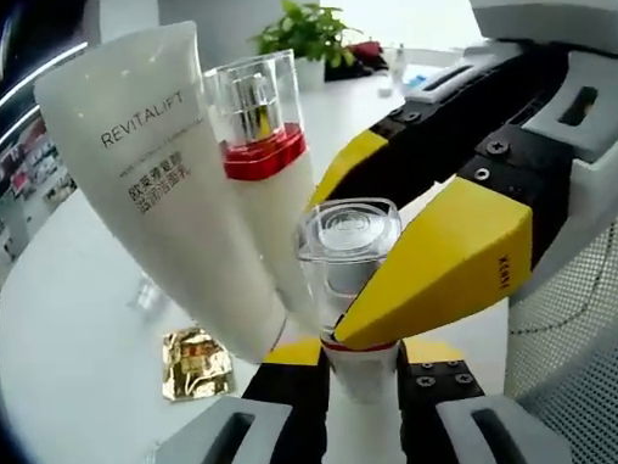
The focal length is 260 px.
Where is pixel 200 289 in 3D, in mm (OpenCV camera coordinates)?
(-40, 20, 86)

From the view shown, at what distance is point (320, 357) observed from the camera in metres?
0.092

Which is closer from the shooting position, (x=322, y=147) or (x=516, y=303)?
(x=516, y=303)

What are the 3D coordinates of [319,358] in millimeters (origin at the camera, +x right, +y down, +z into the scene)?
(2, 49, 91)

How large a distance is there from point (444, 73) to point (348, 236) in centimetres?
8.5

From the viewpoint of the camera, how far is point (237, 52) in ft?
6.751

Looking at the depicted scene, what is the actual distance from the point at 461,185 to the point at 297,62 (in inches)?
34.76

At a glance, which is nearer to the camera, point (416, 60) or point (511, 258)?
point (511, 258)

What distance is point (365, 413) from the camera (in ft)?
0.407

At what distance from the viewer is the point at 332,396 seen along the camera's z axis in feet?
0.448

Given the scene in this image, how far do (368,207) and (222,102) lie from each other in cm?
6.8

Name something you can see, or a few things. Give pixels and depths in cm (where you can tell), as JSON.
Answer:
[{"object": "small clear-capped bottle", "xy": [350, 258]}, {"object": "crinkled gold foil sachet", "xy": [196, 361], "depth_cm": 16.7}, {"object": "clear-capped pump bottle", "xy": [264, 161]}, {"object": "cream-white squeeze tube", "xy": [170, 184], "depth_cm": 7.1}]

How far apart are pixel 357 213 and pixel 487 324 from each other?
0.151 meters

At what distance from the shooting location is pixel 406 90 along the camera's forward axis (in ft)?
2.104

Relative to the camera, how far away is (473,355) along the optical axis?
0.432 feet

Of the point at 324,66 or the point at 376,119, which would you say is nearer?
the point at 376,119

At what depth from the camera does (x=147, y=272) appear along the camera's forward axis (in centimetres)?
7.4

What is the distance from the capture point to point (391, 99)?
617 millimetres
